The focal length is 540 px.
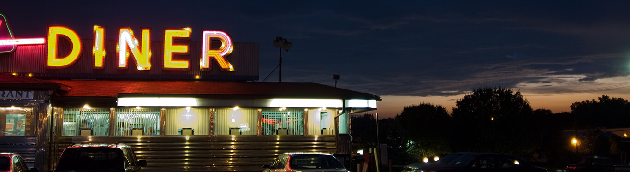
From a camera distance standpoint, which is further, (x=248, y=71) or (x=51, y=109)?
(x=248, y=71)

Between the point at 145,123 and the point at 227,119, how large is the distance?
3047 millimetres

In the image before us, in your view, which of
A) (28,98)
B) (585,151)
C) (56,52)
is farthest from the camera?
(585,151)

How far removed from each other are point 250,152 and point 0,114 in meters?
8.87

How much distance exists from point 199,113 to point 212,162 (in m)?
2.03

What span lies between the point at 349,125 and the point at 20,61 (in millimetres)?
13789

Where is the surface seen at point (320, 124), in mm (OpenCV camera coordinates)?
(234, 1570, 21969)

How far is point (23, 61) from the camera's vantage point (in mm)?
22406

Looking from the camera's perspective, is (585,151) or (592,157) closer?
(592,157)

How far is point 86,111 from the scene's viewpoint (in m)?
20.5

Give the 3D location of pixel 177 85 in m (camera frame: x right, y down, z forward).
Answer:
(-5.50, -0.02, 21.67)

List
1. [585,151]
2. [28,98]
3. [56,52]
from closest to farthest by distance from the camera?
[28,98] < [56,52] < [585,151]

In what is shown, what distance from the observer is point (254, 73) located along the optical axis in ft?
78.2

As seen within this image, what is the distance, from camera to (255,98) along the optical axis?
19.1 meters

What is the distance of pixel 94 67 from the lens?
2242 cm

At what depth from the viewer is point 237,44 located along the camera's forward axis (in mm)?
24188

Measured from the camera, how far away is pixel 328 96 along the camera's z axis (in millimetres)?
19438

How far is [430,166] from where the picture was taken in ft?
51.8

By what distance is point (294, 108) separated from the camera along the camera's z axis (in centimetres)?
1988

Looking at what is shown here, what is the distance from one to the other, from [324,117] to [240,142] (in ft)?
11.9

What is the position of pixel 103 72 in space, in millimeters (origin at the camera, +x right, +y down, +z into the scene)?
(-8874, -560, 22703)

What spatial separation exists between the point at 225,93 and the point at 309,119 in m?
3.94

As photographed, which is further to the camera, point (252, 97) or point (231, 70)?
point (231, 70)
